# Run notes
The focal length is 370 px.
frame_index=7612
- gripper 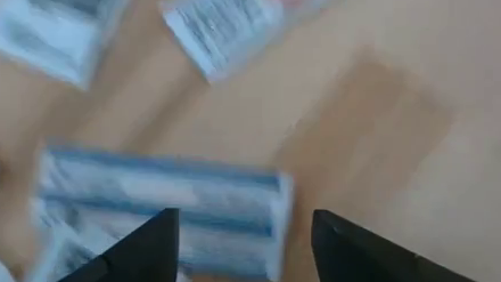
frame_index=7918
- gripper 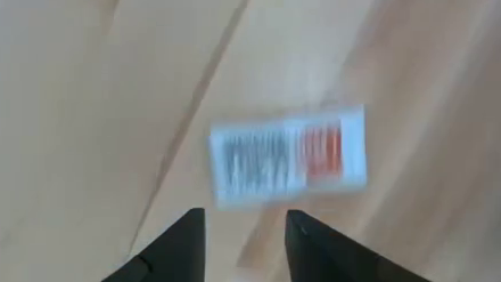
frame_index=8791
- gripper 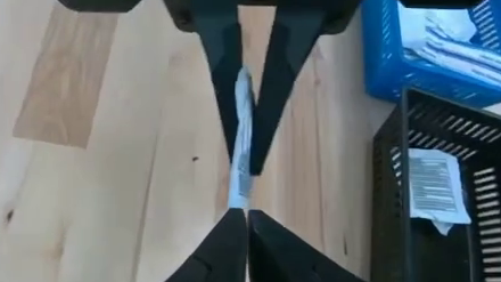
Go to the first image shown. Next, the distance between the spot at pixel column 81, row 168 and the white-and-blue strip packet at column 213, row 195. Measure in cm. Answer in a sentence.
A string stretched from the spot at pixel column 81, row 168 to the white-and-blue strip packet at column 213, row 195 would measure 5 centimetres.
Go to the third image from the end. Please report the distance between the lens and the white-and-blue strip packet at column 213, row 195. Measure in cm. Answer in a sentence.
The camera is separated from the white-and-blue strip packet at column 213, row 195 by 12 centimetres.
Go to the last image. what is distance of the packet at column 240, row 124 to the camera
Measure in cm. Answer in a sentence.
The estimated depth of the packet at column 240, row 124 from the camera is 13 centimetres.
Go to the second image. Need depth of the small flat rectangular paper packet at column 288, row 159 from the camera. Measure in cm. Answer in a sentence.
Measured from the camera, the small flat rectangular paper packet at column 288, row 159 is 15 centimetres away.
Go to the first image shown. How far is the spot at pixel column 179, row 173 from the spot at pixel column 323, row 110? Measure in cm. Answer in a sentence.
The spot at pixel column 323, row 110 lies at a distance from the spot at pixel column 179, row 173 of about 5 centimetres.
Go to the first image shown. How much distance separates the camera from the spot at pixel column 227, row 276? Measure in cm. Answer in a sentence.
Measured from the camera, the spot at pixel column 227, row 276 is 12 centimetres away.
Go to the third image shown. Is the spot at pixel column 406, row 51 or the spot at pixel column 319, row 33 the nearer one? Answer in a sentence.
Between the spot at pixel column 406, row 51 and the spot at pixel column 319, row 33, the one more in the foreground is the spot at pixel column 319, row 33.
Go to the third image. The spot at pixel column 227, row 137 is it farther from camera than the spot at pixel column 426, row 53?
No
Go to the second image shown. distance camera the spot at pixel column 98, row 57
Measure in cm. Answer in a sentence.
The spot at pixel column 98, row 57 sits 14 centimetres from the camera.
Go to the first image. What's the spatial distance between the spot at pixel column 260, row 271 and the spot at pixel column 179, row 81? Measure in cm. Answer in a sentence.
The straight-line distance between the spot at pixel column 260, row 271 and the spot at pixel column 179, row 81 is 7 centimetres.
